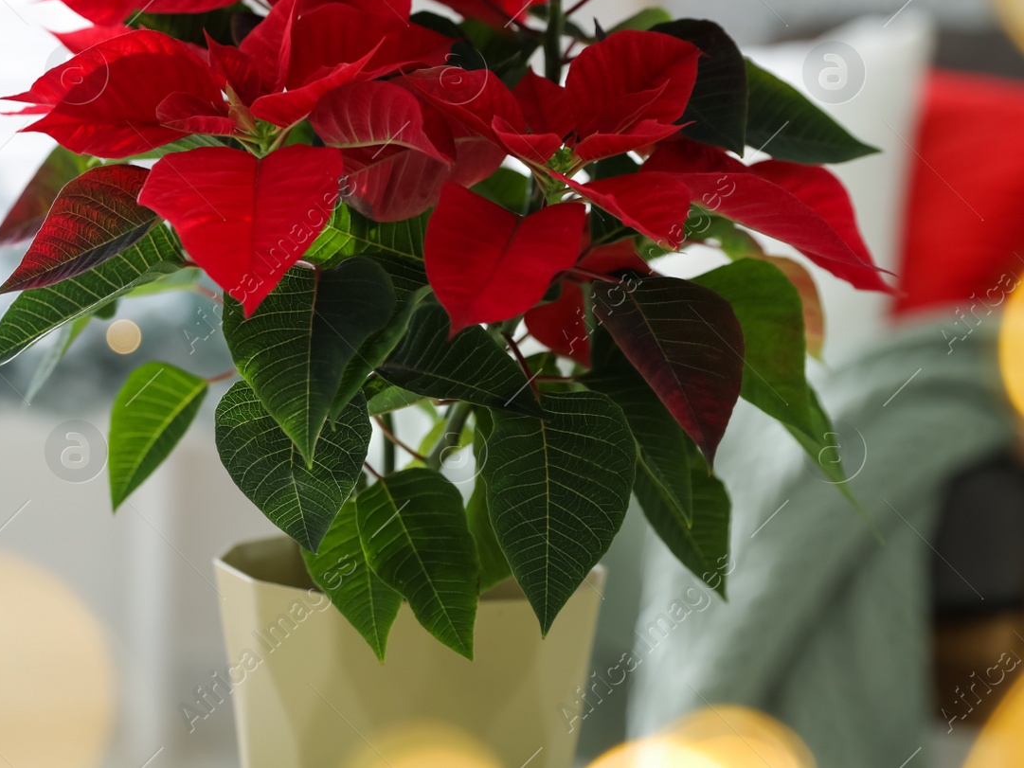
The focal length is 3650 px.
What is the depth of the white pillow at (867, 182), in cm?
381.4
